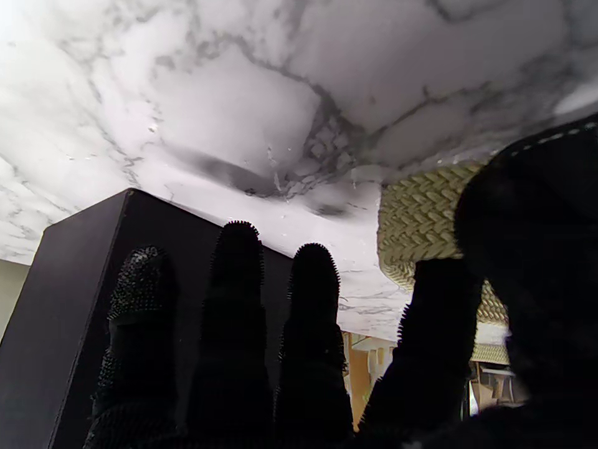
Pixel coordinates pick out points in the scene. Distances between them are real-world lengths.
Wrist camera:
Q: How much is the distance from point (x=19, y=139) to point (x=202, y=40)?
A: roughly 10.5 cm
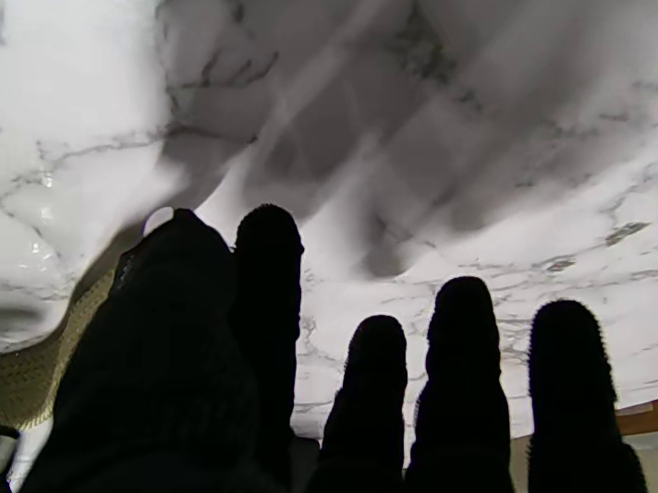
Q: How much is the distance from point (x=84, y=78) to point (x=430, y=114)?
A: roughly 7.3 cm
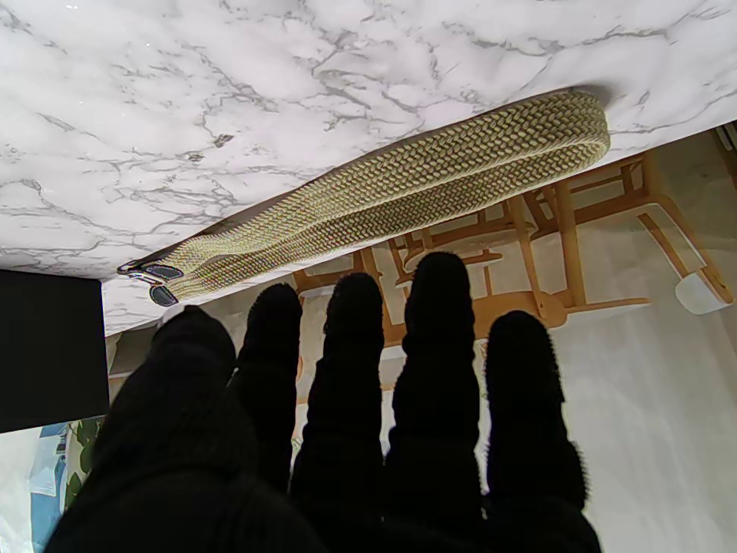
Q: How much is the distance from point (x=656, y=238) to point (x=27, y=484)?
A: roughly 220.3 cm
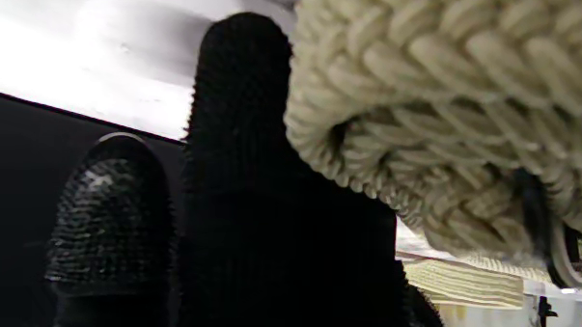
Q: How much is the distance from point (x=523, y=58) to point (x=163, y=13)?
A: roughly 7.3 cm
